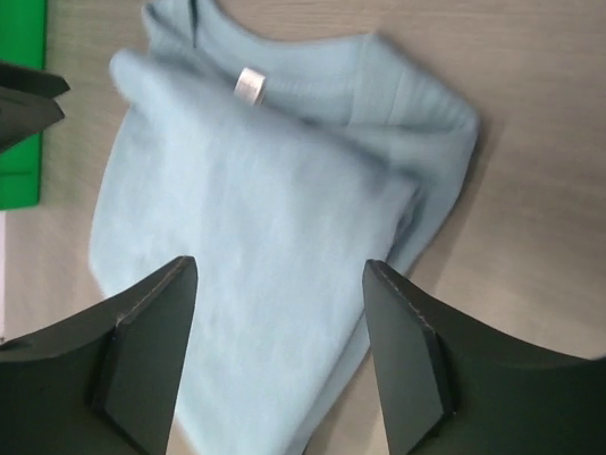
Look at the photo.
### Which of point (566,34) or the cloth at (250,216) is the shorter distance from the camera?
Point (566,34), it seems.

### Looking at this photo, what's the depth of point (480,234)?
Maybe 183 millimeters.

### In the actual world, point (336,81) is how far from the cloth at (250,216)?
roughly 81 millimeters

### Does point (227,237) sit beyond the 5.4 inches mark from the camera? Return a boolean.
true

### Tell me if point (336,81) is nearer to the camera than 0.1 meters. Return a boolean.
false

